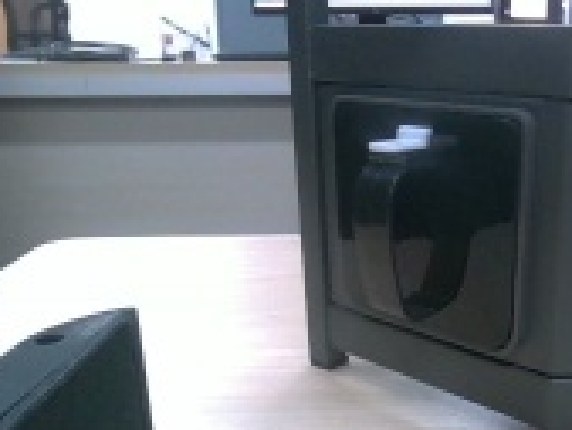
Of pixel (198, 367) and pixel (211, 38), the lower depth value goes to pixel (198, 367).
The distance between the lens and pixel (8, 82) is 1.62 m.
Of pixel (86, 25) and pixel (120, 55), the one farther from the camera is pixel (86, 25).
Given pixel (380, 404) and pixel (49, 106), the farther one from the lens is pixel (49, 106).
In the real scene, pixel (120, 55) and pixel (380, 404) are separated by 1.48 m, point to point.
